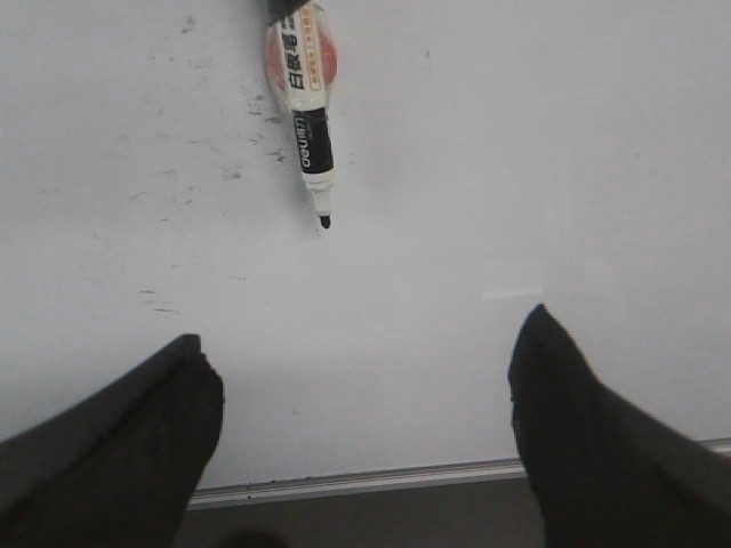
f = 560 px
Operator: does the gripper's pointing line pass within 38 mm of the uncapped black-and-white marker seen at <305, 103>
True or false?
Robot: false
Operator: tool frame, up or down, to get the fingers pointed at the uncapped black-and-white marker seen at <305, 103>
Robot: up
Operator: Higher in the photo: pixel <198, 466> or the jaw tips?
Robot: the jaw tips
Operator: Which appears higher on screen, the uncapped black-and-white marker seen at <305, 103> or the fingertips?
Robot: the uncapped black-and-white marker seen at <305, 103>
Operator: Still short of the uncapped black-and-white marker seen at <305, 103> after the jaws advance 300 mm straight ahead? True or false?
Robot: false
